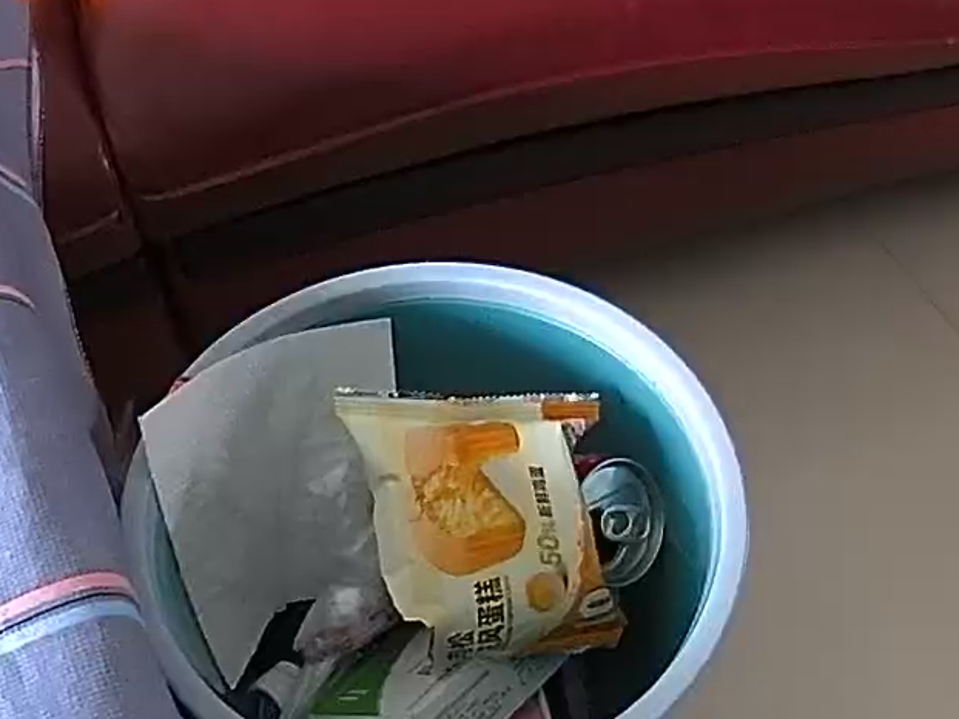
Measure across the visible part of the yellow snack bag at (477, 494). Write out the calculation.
Real span: about 9.9 cm
Opposite edges: (467, 398), (495, 652)
Apparent span = sqrt((495 - 467)^2 + (652 - 398)^2) = 256 px
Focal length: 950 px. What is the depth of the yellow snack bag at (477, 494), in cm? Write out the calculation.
Depth = focal length * real span / apparent span = 950 * 9.9 / 256 = 36.7 cm
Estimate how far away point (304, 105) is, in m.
0.596
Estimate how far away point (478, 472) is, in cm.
35.7
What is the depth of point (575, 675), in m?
0.426
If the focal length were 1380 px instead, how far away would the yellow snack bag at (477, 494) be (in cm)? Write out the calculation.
Depth = focal length * real span / apparent span = 1380 * 9.9 / 256 = 53.4 cm
